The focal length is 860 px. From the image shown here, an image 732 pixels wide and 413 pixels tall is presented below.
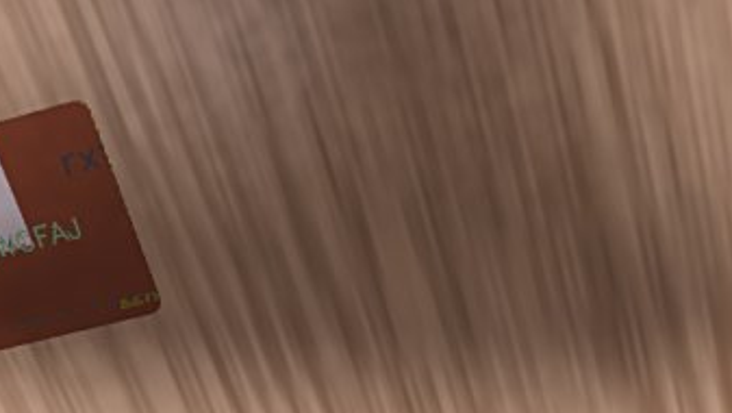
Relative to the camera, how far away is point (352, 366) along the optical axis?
0.691 feet

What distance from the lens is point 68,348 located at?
20.5cm

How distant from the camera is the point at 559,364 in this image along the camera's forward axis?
0.700 feet

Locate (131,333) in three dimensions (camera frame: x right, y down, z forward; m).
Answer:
(-0.056, 0.031, 0.204)

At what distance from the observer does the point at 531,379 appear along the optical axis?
0.215m

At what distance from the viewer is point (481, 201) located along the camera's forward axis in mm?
196

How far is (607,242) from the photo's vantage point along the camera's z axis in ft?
0.663

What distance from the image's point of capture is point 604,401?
8.58 inches

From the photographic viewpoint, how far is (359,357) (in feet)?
0.689

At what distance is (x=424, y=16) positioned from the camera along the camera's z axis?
180 mm
